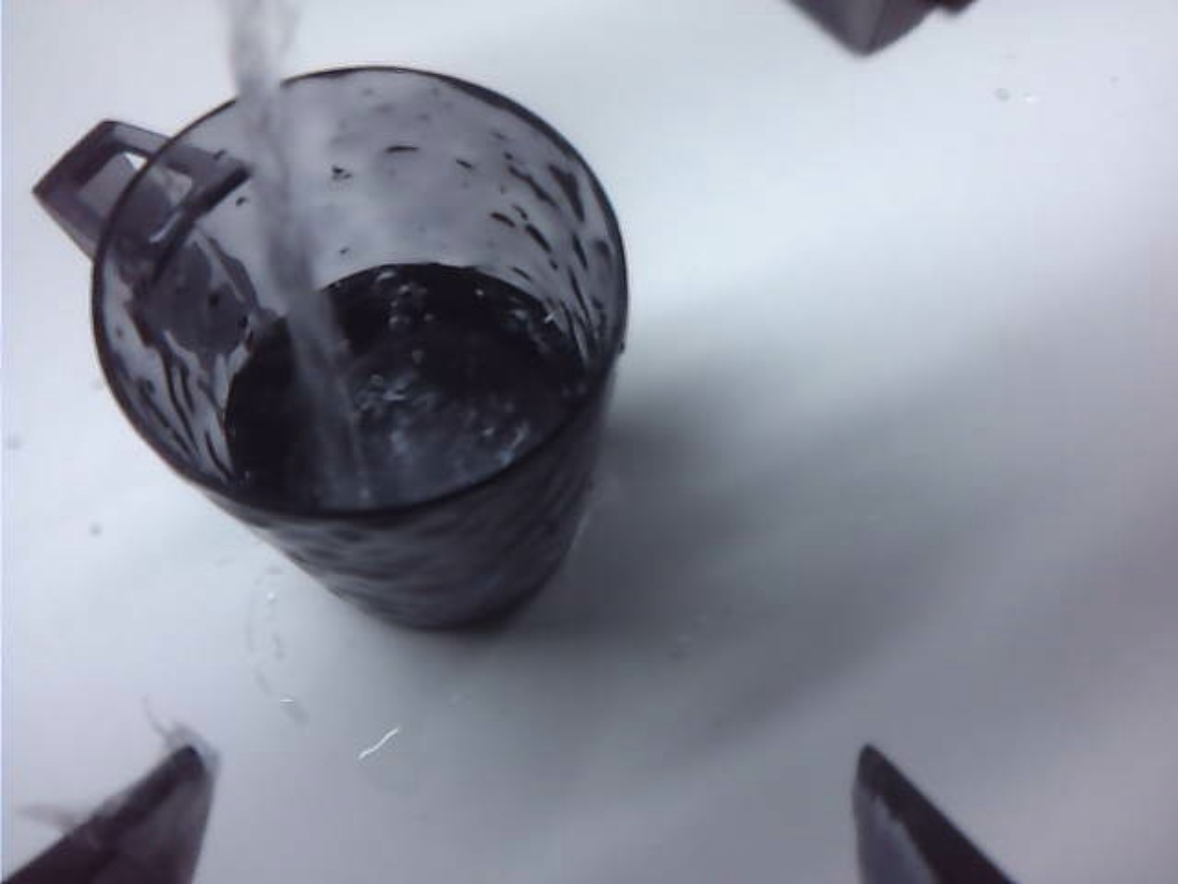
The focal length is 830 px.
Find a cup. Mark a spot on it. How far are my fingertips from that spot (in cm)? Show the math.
Where the fingertips would meet: pixel (522, 779), depth: about 9.5 cm
Cup: pixel (427, 183), depth: about 15.5 cm
Ahead = object depth - fingertip depth = 15.5 - 9.5 = 6.0 cm
Right of the fingertips: about -2.3 cm
Down from the fingertips: about -8.6 cm
Straight-line distance = sqrt(ahead^2 + right^2 + down^2) = sqrt(6.0^2 + (-2.3)^2 + (-8.6)^2) = 10.7 cm
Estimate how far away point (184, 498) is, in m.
0.204
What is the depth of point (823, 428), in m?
0.223
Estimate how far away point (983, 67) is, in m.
0.274
